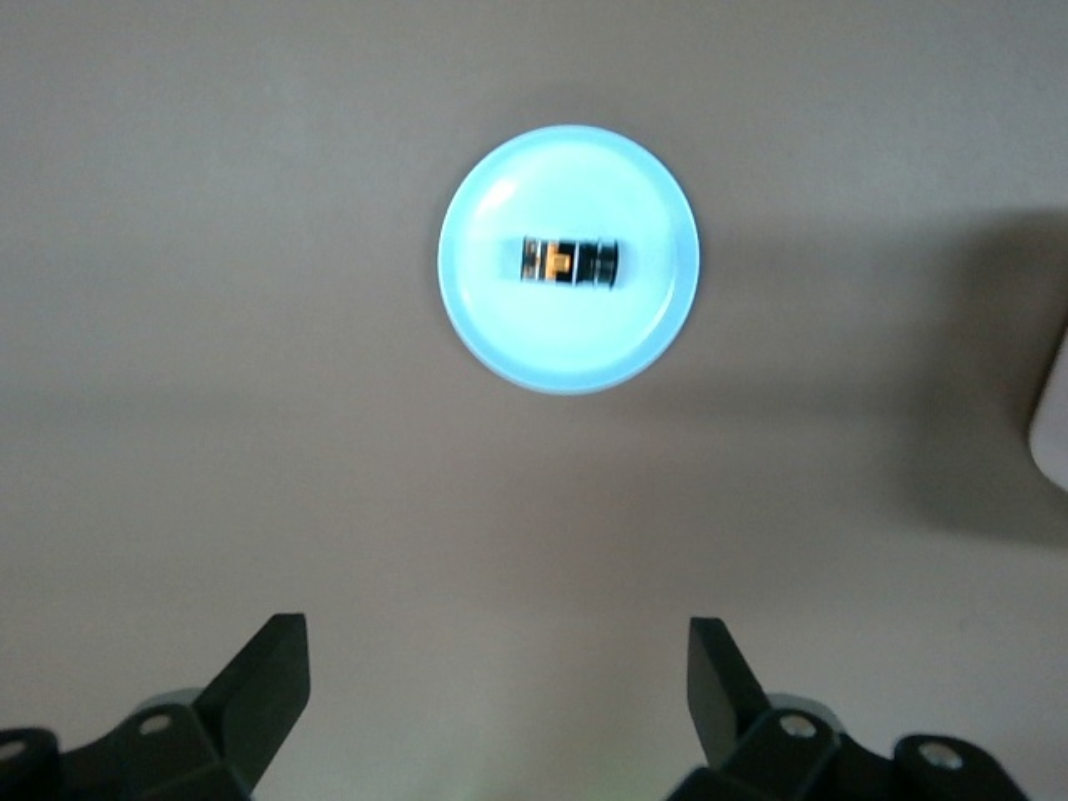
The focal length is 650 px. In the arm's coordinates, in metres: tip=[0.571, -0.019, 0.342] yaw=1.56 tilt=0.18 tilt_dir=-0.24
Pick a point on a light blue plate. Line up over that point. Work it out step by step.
Light blue plate: at (561, 182)
Spot straight below the gripper: (543, 373)
Gap right in the picture ≈ 0.015 m
Gap up in the picture ≈ 0.138 m
Picture right, in the arm's axes = (cos(yaw), sin(yaw)) = (cos(1.56), sin(1.56)) = (0.011, 1.000)
Picture up, in the arm's axes = (-sin(yaw), cos(yaw)) = (-1.000, 0.011)
Move = gap right * picture right + gap up * picture up = 0.015 * (0.011, 1.000) + 0.138 * (-1.000, 0.011) = (-0.138, 0.017) m
New position = tip + move = (0.571, -0.019) + (-0.138, 0.017) = (0.433, -0.002) m
Length of the move = sqrt((-0.138)^2 + 0.017^2) = 0.139 m
Lined up already (within 0.02 m)? 0.139 >= 0.02, so no
